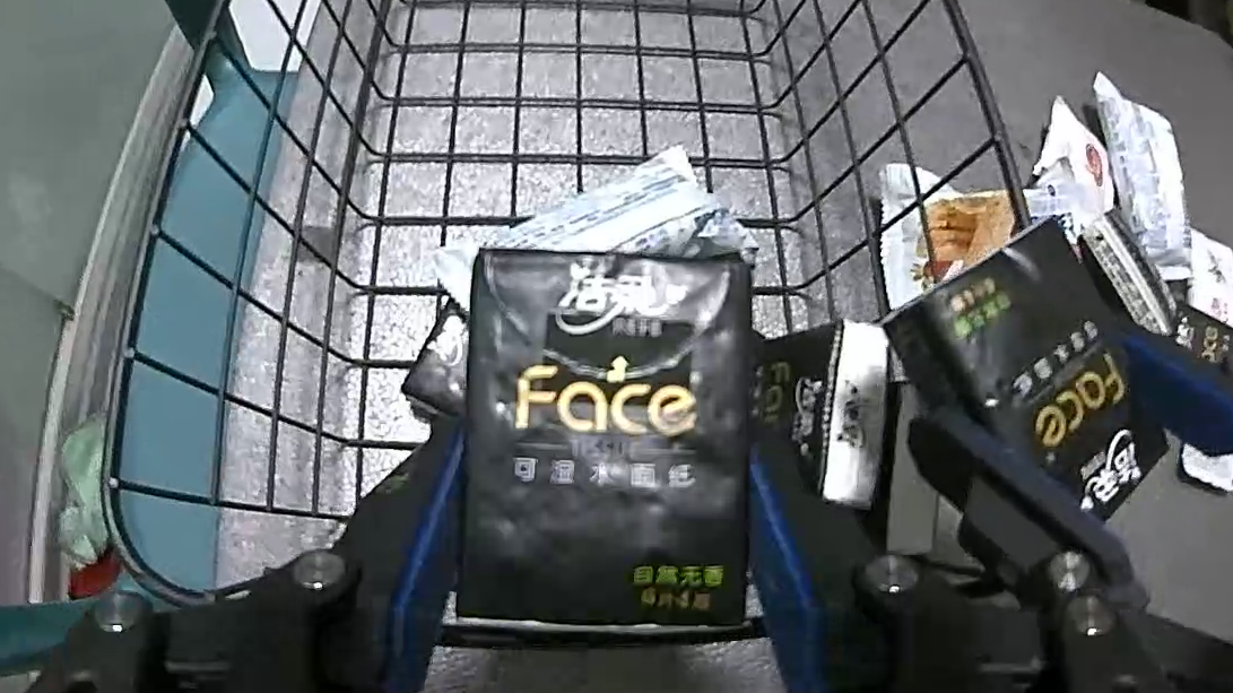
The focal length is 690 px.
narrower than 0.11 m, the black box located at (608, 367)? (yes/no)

Yes

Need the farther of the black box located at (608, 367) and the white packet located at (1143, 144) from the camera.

The white packet

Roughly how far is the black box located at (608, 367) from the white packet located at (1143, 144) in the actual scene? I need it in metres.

0.357 m

